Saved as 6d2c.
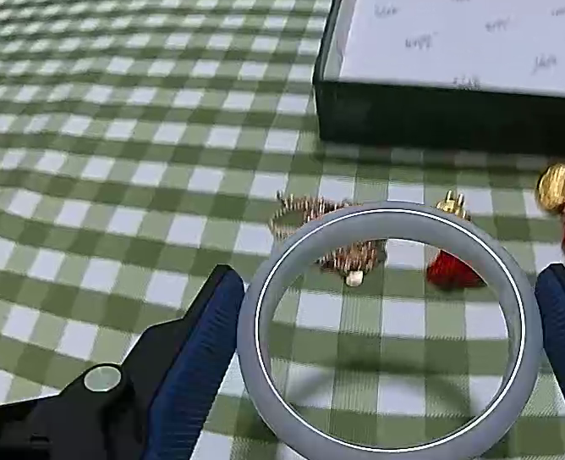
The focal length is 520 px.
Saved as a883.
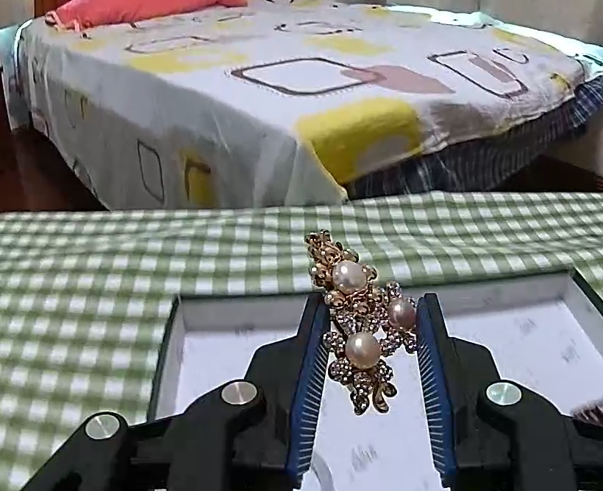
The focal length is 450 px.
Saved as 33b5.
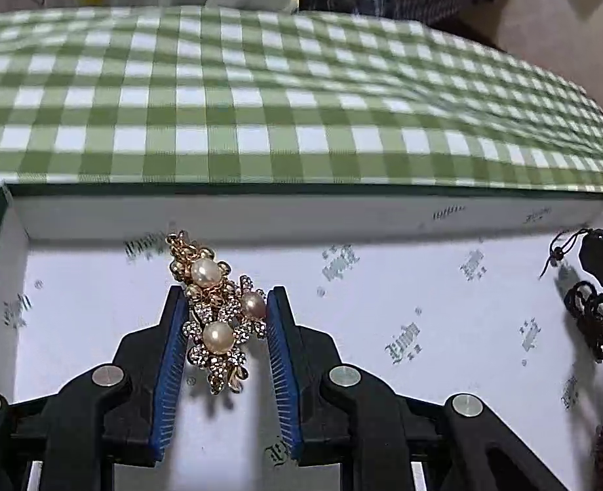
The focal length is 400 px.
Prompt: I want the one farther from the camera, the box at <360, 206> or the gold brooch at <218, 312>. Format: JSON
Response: {"value": "box"}

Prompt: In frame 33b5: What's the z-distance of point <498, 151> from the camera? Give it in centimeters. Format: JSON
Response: {"value_cm": 22.6}

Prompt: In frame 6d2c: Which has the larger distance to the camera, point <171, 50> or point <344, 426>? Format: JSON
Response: {"value": "point <171, 50>"}

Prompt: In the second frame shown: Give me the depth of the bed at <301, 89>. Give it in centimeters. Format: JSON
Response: {"value_cm": 66.2}

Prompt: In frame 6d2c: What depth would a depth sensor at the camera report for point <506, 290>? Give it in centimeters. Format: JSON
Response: {"value_cm": 11.4}

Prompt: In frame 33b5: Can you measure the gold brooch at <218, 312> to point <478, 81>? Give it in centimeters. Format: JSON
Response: {"value_cm": 32.9}

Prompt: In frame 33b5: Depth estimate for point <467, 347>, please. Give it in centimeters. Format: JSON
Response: {"value_cm": 16.3}

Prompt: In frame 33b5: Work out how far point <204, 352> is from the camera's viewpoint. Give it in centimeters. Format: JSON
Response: {"value_cm": 11.3}

